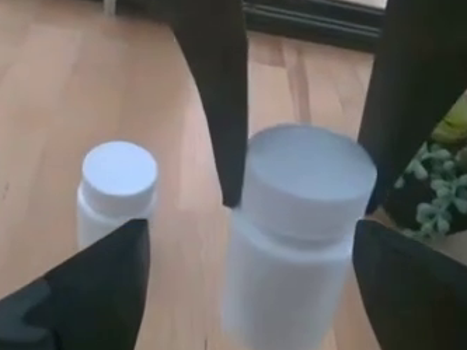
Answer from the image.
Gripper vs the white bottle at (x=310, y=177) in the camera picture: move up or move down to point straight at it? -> up
